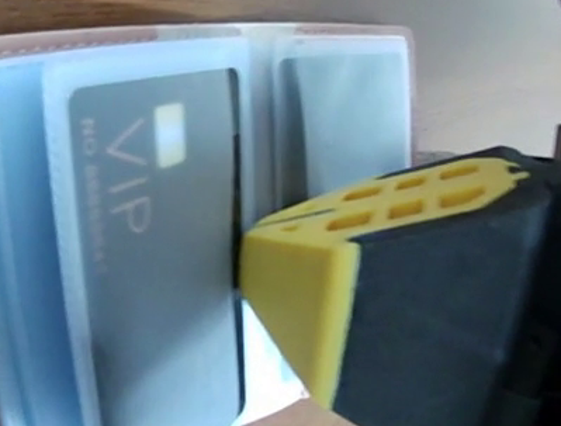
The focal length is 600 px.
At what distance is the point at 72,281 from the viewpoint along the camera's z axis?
3.60 inches

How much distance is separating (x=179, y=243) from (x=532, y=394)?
0.244 feet

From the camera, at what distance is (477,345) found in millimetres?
97

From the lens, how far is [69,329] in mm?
96

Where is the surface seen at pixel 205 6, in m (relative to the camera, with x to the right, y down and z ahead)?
(-0.015, -0.045, 0.124)

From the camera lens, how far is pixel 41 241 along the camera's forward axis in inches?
3.62

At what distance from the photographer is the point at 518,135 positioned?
0.29 metres

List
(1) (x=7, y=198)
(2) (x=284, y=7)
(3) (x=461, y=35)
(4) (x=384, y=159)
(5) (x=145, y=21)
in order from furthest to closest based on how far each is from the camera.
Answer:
1. (3) (x=461, y=35)
2. (4) (x=384, y=159)
3. (2) (x=284, y=7)
4. (5) (x=145, y=21)
5. (1) (x=7, y=198)

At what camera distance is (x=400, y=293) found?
3.87 inches

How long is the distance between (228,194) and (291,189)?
0.91 inches

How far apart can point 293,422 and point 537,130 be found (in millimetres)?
232

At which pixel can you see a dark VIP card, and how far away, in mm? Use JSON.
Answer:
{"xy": [160, 270], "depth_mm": 107}

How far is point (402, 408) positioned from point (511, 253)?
3.5cm

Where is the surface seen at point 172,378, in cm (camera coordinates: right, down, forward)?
(-2.1, 3.4, 11.5)

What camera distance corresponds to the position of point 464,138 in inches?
9.20

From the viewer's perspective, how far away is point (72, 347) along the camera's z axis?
3.79 inches

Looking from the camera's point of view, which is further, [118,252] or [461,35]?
[461,35]
